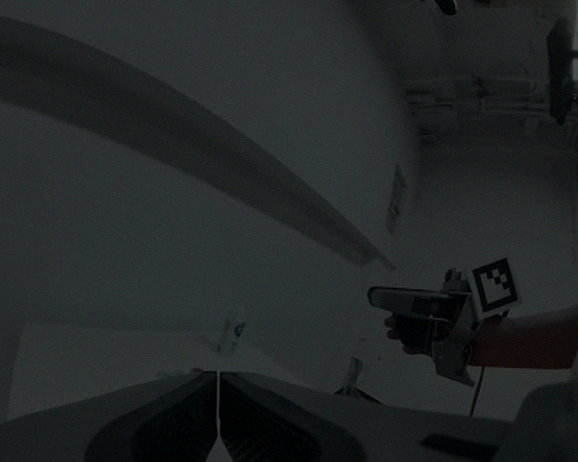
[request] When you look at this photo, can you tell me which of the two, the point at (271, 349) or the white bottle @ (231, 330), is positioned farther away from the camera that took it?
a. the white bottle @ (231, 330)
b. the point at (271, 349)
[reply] b. the point at (271, 349)
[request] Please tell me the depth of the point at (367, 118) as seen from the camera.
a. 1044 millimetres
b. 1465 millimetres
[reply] b. 1465 millimetres
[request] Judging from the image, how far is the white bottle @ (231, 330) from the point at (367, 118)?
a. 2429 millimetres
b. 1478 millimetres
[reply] b. 1478 millimetres
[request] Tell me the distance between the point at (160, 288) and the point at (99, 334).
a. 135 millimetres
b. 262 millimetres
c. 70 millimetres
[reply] b. 262 millimetres
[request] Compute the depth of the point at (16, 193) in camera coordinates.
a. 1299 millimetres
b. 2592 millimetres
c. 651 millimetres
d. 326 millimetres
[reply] d. 326 millimetres
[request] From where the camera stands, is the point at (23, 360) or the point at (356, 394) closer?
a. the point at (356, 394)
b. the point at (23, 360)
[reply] b. the point at (23, 360)
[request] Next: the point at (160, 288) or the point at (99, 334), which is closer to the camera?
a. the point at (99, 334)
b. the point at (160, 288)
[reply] a. the point at (99, 334)
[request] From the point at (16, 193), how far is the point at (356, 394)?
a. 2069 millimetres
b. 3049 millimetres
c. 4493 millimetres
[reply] b. 3049 millimetres
